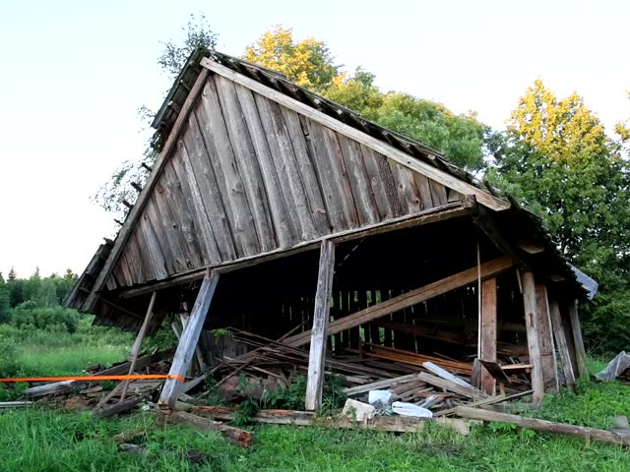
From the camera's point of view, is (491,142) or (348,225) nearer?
(348,225)

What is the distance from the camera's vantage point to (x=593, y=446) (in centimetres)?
616

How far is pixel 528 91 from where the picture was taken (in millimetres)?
34251

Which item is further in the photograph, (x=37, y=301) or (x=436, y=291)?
(x=37, y=301)

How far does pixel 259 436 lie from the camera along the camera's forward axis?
7111 millimetres

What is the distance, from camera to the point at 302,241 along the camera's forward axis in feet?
29.7

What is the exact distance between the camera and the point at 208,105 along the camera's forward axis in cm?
997

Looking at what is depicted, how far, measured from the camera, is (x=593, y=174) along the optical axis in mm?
30819

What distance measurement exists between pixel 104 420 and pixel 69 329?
32.1 metres

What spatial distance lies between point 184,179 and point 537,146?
1049 inches

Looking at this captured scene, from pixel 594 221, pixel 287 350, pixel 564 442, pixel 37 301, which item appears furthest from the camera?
pixel 37 301

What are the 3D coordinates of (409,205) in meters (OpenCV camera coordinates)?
(1.19, -0.39, 8.02)

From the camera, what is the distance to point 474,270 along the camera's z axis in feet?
31.0

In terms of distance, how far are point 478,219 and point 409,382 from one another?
269 centimetres

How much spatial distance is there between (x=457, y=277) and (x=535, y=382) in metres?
1.80

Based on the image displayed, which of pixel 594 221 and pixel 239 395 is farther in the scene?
pixel 594 221

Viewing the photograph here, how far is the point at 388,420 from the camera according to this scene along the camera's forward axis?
7.20 m

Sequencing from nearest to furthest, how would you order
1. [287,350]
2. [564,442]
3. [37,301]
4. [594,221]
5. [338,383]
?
1. [564,442]
2. [338,383]
3. [287,350]
4. [594,221]
5. [37,301]

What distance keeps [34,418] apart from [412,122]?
2446 centimetres

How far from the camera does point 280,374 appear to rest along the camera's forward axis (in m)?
9.79

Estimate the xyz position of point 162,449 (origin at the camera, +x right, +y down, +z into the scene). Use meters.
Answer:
(-1.48, 2.09, 6.22)

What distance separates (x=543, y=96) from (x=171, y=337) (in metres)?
24.9

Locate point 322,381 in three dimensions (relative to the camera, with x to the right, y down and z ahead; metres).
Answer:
(0.09, 1.82, 8.03)
